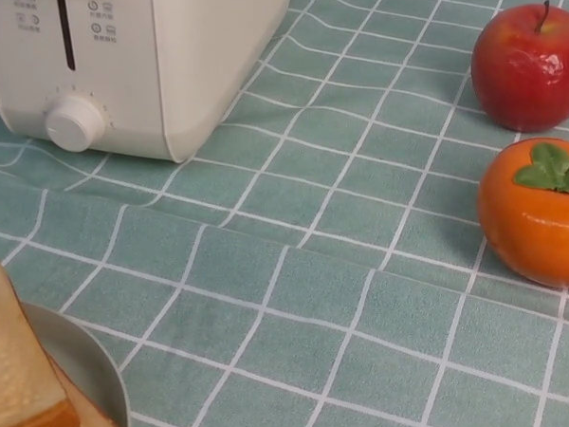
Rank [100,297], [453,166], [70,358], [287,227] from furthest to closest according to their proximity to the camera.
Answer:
1. [453,166]
2. [287,227]
3. [100,297]
4. [70,358]

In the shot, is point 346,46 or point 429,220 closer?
point 429,220

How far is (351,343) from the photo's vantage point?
0.424 meters

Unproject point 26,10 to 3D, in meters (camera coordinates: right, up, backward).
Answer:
(-0.141, 0.111, -0.475)

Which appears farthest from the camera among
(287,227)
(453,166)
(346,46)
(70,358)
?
(346,46)

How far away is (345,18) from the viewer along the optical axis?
0.699 m

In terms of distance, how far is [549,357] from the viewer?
411 mm

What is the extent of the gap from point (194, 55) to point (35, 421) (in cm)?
22.9

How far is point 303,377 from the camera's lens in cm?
41.4

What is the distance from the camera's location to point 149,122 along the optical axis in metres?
0.495

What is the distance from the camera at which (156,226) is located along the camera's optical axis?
48.0 cm

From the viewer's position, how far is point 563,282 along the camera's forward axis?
436 mm

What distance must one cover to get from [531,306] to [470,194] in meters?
0.097

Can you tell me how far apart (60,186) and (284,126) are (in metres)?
0.150

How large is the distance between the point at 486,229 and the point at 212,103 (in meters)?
0.183

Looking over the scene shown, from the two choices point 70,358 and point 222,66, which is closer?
point 70,358

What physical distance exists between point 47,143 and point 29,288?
12.9cm

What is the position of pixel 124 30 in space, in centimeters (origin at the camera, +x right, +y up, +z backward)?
(-8.6, 9.8, -46.4)

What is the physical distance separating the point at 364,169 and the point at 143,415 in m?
0.219

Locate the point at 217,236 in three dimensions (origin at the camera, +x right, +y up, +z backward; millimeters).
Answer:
(-36, -13, -471)

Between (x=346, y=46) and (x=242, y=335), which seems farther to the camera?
(x=346, y=46)

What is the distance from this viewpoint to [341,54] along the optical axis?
0.654 meters

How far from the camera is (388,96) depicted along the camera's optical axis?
1.990 ft
